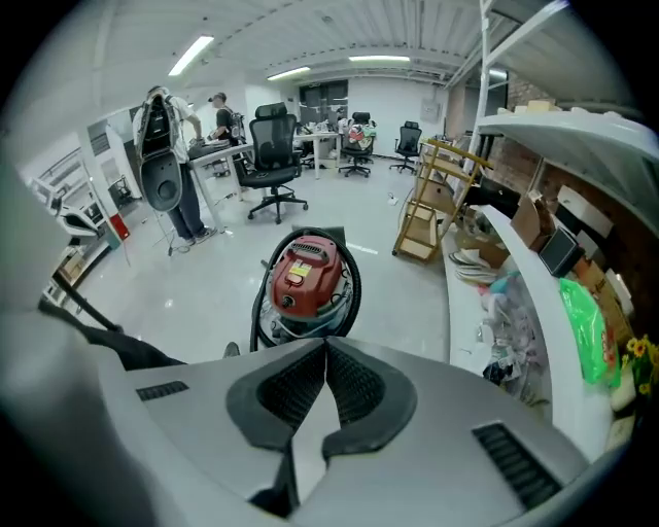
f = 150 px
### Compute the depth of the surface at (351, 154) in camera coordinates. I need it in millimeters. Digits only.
2440

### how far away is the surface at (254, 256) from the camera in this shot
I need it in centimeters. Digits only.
115.2

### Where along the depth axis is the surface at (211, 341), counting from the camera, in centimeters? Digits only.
68.1

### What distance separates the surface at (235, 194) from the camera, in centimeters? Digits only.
229.4

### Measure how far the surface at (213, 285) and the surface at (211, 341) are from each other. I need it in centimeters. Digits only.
41.7

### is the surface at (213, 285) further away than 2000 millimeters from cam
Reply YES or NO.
NO

